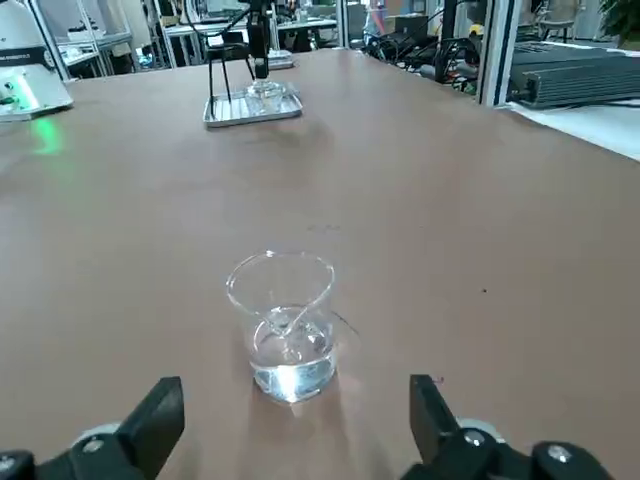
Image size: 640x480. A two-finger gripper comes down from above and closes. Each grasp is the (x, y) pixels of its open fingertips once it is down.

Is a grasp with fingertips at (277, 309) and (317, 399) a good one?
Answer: Yes

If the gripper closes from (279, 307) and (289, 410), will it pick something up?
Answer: Yes

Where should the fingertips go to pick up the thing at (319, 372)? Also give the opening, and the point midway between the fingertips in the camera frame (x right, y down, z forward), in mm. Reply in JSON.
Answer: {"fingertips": [[274, 308], [303, 409]], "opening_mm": 89, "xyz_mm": [-22, 71, 251]}

